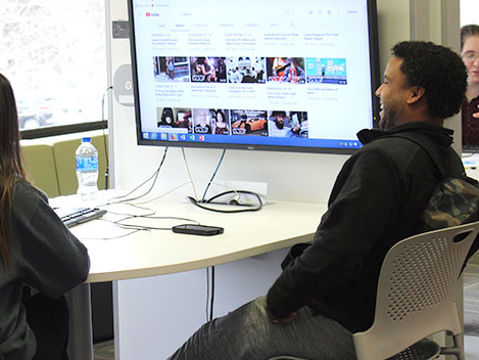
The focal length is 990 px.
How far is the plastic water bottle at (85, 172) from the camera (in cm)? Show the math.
Endpoints: (86, 136), (88, 200)
Real size ~ 21.5 cm
Apparent size = sqrt((88 - 86)**2 + (200 - 136)**2) = 64 px
Distance from the camera = focal length * real size / apparent size = 990 * 21.5 / 64 = 332.6 cm
